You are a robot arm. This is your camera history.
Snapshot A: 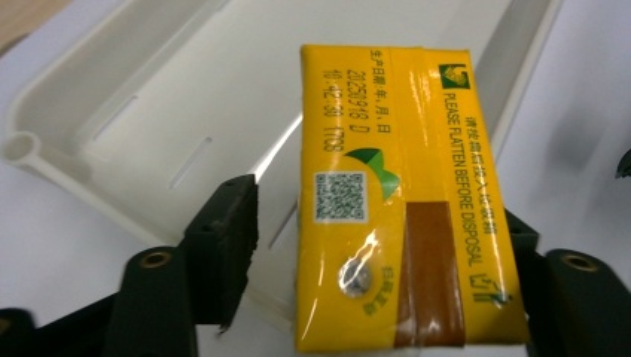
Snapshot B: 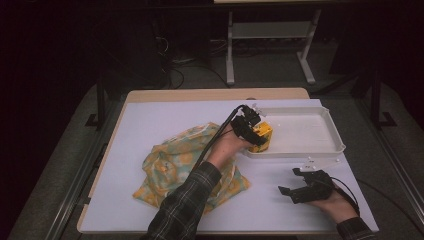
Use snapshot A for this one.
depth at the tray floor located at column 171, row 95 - 19.8 cm.
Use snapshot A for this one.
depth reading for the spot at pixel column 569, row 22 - 22.8 cm.
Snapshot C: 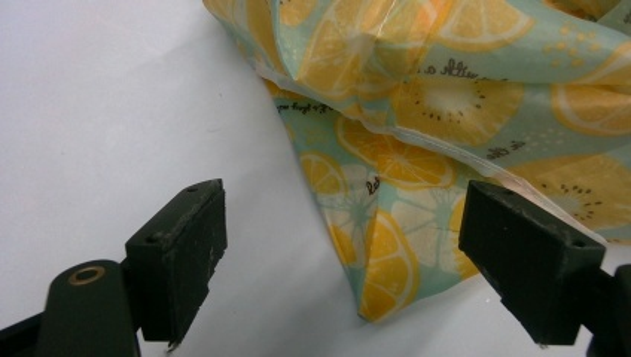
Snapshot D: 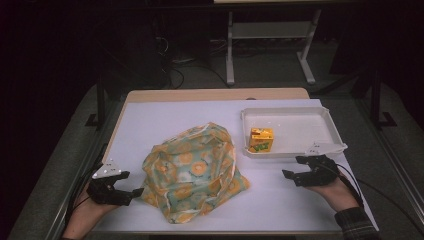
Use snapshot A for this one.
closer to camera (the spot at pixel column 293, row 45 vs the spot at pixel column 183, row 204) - The spot at pixel column 183, row 204.
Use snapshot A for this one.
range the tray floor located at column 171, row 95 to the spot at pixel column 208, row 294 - 16.3 cm.
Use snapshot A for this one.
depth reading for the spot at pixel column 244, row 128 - 19.1 cm.
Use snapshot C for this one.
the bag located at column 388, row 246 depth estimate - 12.1 cm.
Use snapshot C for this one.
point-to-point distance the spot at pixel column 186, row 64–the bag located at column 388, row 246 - 14.2 cm.
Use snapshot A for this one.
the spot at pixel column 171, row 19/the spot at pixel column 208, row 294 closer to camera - The spot at pixel column 208, row 294.
